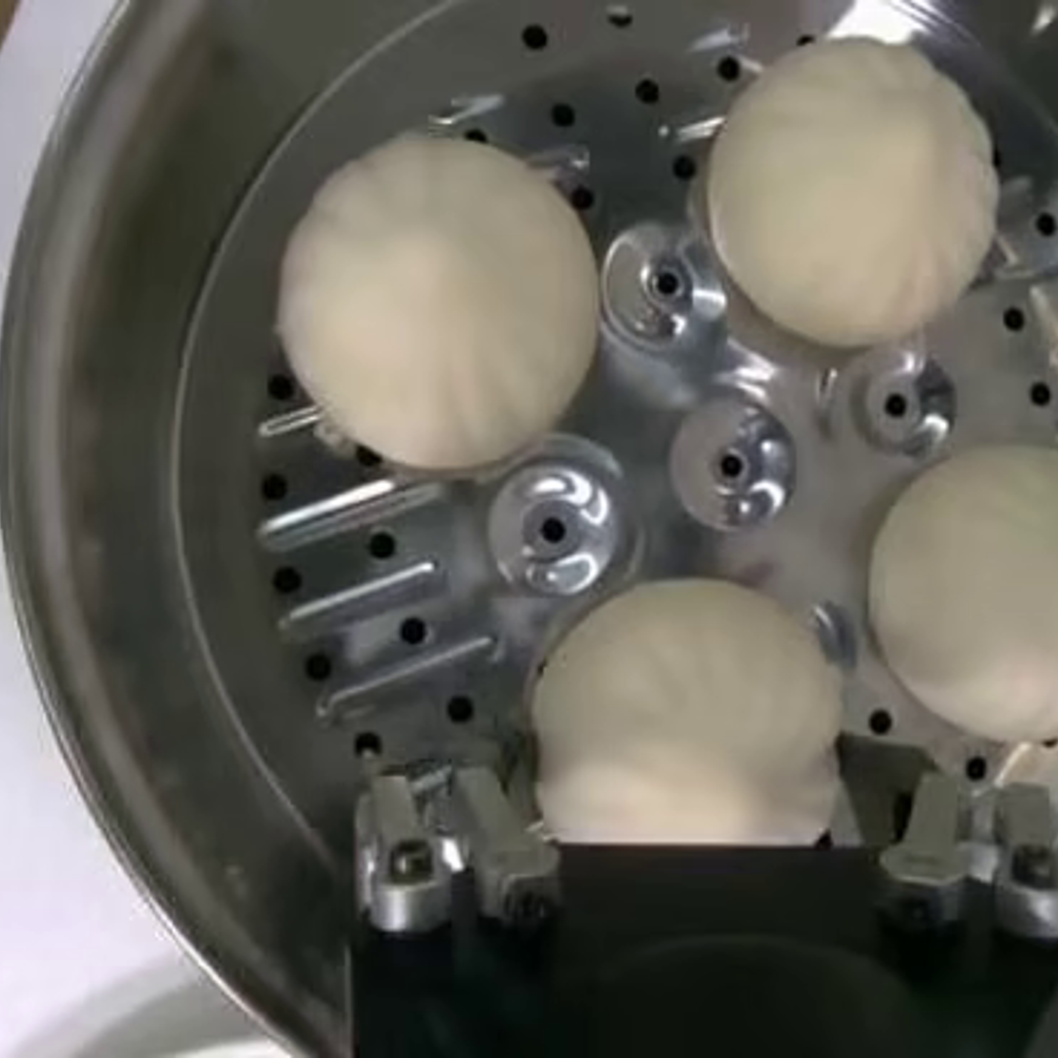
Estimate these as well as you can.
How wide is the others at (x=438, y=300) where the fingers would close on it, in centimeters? ~7.1 cm
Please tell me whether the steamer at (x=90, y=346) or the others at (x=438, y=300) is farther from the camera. the others
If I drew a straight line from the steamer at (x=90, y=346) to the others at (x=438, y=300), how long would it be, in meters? ~0.067 m
